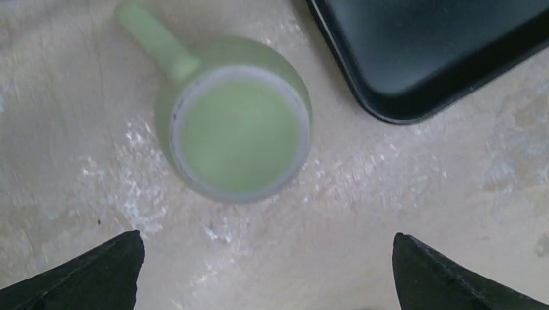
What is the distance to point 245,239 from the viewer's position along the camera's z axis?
293 mm

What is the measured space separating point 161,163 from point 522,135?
258 millimetres

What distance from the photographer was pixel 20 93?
25.1cm

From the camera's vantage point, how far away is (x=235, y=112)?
0.17 metres

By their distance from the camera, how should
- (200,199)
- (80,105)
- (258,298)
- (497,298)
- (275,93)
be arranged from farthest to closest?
(258,298) → (200,199) → (80,105) → (275,93) → (497,298)

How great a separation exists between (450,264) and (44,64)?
0.24 m

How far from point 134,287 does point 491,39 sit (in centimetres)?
26.9

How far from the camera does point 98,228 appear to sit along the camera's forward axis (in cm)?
27.6

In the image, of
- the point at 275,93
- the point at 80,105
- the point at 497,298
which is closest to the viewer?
the point at 497,298

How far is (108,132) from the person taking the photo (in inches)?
10.34

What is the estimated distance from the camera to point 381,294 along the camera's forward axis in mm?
321

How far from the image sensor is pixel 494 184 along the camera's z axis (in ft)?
1.02

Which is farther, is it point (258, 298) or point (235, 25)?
point (258, 298)

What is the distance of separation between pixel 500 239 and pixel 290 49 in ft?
0.73

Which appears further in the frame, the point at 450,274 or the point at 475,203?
the point at 475,203

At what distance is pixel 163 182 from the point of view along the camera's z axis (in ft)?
0.90

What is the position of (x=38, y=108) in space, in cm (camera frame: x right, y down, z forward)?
(-13.8, -2.7, 25.4)

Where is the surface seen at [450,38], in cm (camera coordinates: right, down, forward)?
(11.7, -7.7, 27.8)

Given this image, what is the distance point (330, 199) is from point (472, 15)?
0.15 metres

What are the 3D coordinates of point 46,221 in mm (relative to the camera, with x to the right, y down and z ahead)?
(-144, 43, 270)

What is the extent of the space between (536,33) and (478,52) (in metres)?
0.04

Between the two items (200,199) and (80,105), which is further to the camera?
(200,199)

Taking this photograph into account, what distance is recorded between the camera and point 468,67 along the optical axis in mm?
279
